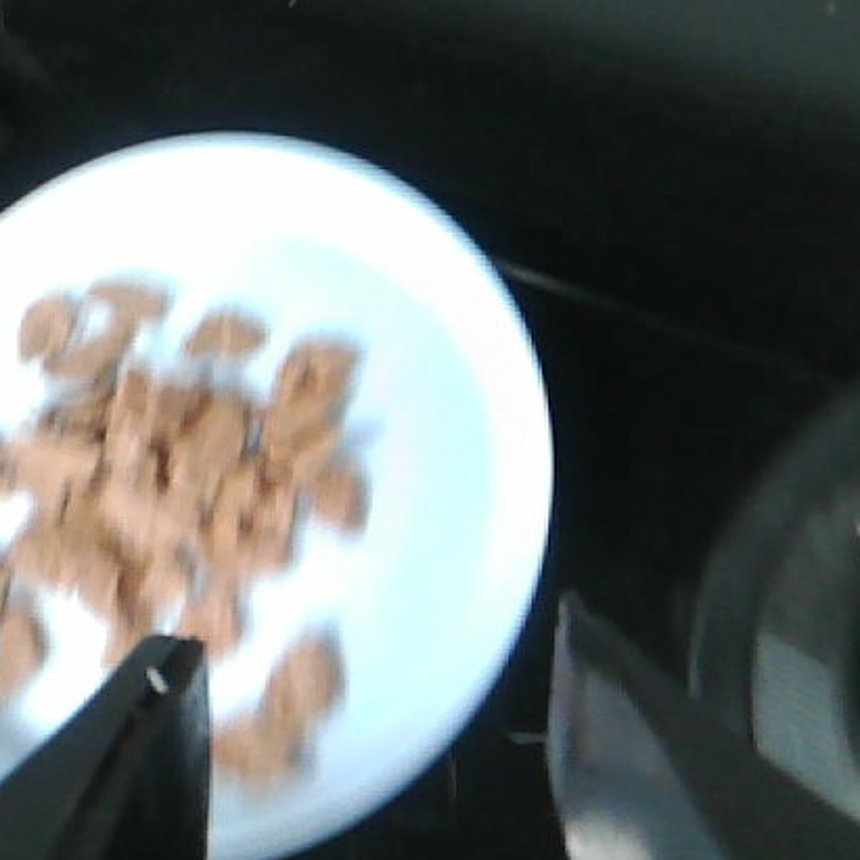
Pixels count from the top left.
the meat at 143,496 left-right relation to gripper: Left.
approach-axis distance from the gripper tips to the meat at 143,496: 15.1 cm.
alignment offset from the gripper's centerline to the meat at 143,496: Left 6.0 cm, then down 4.4 cm.
